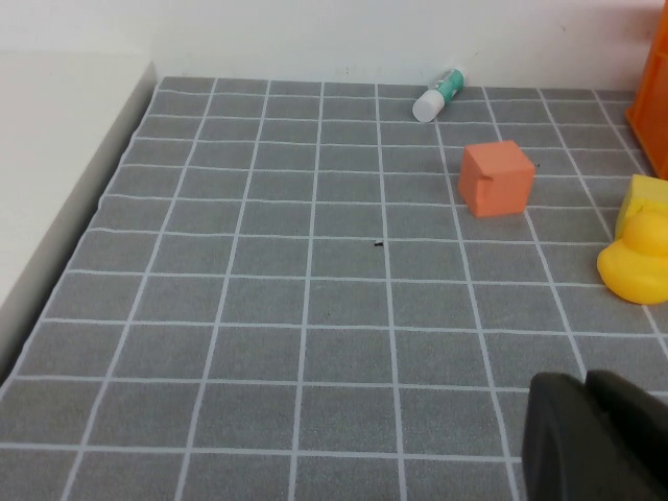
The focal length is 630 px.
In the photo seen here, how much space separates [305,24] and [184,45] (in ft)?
0.391

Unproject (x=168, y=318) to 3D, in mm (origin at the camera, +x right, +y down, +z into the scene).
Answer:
(-95, 35, 370)

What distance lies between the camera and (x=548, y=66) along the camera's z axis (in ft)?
1.976

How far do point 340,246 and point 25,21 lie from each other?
0.411 meters

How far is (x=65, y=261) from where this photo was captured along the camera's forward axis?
1.399ft

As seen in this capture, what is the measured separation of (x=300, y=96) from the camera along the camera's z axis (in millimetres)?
597

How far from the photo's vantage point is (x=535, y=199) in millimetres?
468

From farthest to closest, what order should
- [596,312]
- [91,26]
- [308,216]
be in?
1. [91,26]
2. [308,216]
3. [596,312]

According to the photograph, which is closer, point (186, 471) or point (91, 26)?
point (186, 471)

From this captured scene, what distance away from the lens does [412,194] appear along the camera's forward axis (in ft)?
1.551

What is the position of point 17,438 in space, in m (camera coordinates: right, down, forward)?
(-0.151, 0.087, 0.308)

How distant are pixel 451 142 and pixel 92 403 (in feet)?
1.150

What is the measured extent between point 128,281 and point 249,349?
9.8 cm

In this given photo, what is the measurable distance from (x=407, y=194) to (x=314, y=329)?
15.5 cm

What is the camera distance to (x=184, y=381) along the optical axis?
1.100ft

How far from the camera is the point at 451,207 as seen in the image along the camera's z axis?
0.460 meters

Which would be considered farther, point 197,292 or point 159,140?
point 159,140

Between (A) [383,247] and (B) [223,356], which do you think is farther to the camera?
(A) [383,247]

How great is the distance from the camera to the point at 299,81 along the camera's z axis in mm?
622

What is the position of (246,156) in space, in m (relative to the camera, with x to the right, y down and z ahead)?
(-0.068, -0.084, 0.513)

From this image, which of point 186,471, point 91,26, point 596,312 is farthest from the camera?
point 91,26

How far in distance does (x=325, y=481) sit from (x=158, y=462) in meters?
0.079

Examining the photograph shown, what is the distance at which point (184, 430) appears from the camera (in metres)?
0.312
